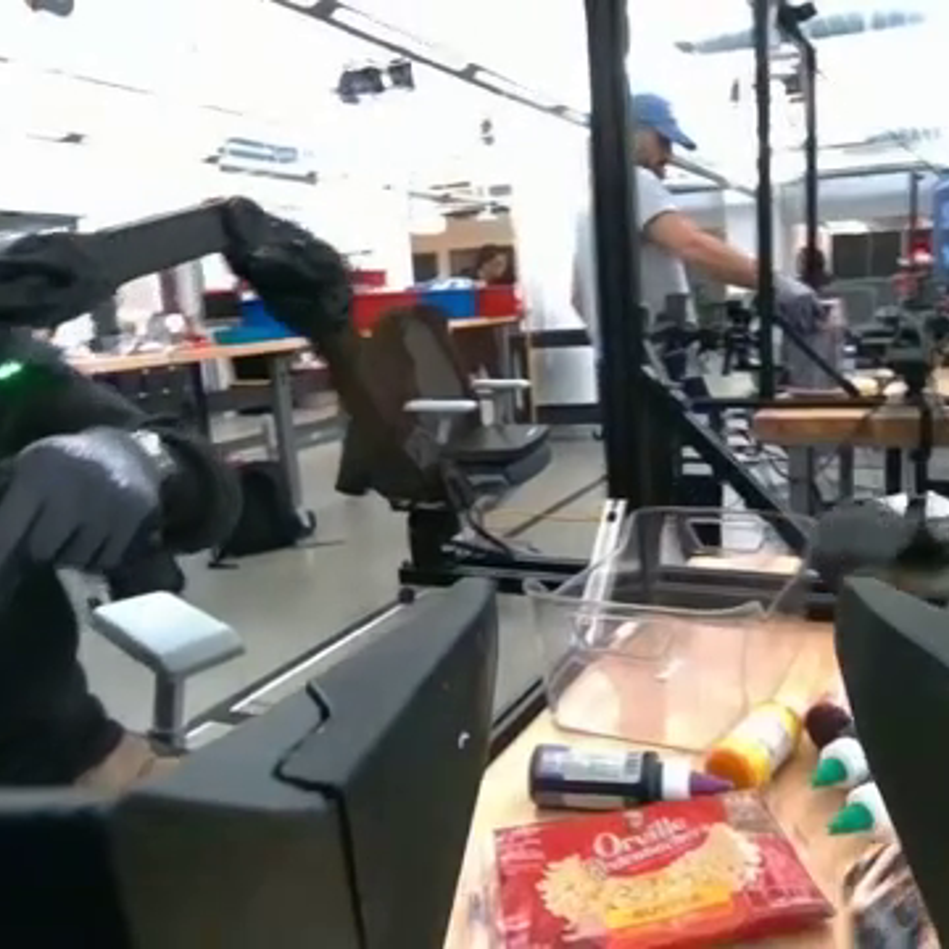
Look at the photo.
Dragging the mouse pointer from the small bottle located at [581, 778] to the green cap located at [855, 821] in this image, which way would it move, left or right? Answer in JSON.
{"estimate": "right"}
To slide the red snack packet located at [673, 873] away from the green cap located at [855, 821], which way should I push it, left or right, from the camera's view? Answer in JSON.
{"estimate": "left"}
